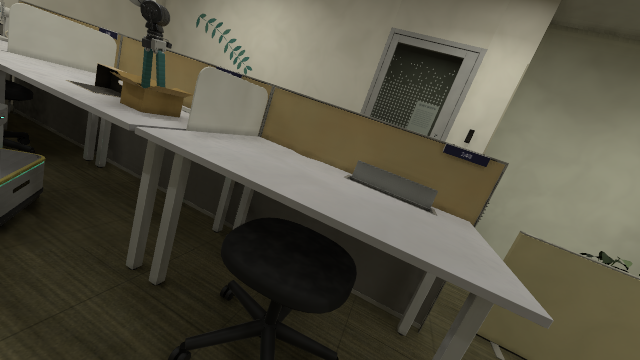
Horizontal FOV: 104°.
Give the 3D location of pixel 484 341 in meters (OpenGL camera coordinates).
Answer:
(1.079, -1.059, -1.655)

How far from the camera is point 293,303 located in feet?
2.472

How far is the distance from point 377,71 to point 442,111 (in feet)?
2.707

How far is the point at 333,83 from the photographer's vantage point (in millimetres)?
2989

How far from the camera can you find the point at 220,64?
3459 millimetres

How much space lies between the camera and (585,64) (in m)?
2.605

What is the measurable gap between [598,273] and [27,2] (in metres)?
4.878

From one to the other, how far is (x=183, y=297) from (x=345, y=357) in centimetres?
81.7

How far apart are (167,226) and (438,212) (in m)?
1.292

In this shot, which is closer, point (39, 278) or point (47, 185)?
point (39, 278)

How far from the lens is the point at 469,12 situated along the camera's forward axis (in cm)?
247.6

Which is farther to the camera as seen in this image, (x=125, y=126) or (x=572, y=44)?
(x=572, y=44)

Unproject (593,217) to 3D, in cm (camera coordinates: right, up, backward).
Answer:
(295.7, -40.5, -272.9)

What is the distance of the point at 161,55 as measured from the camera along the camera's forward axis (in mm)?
1174

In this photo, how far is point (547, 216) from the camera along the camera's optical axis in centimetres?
286.0

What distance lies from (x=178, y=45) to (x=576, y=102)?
4983 mm

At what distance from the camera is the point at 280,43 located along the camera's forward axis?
10.315 feet

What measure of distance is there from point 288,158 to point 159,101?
0.677 metres

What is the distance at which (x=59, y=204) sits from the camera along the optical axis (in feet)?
5.014

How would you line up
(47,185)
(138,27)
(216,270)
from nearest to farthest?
(216,270), (47,185), (138,27)

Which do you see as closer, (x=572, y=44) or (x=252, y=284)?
(x=252, y=284)

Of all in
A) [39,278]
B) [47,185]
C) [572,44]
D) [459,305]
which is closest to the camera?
[39,278]

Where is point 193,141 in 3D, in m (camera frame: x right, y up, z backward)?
(-0.494, 0.150, -0.985)
